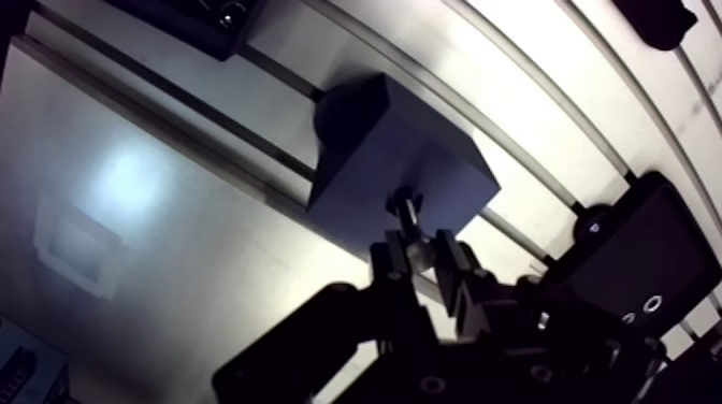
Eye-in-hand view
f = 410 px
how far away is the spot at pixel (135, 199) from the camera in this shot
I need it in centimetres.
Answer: 28.5
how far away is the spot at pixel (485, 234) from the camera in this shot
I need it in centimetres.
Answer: 30.3
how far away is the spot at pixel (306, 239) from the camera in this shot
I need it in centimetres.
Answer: 29.7
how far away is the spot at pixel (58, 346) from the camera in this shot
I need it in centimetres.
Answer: 40.5
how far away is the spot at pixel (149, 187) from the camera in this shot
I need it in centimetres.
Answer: 27.9
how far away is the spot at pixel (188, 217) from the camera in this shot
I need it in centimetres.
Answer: 29.1
